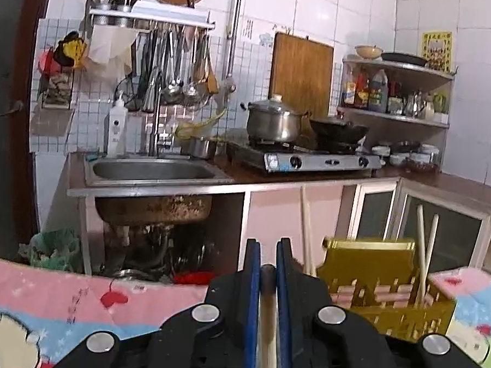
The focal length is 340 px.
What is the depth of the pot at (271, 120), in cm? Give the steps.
Real size ≈ 23.3 cm
Opposite edges: (248, 116), (301, 121)
Apparent size = √((301 − 248)² + (121 − 116)²) = 53 px
Depth = focal length × real size ÷ apparent size = 340 × 23.3 ÷ 53 = 149.5 cm
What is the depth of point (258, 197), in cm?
126.2
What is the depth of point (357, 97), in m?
2.091
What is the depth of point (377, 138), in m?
2.302
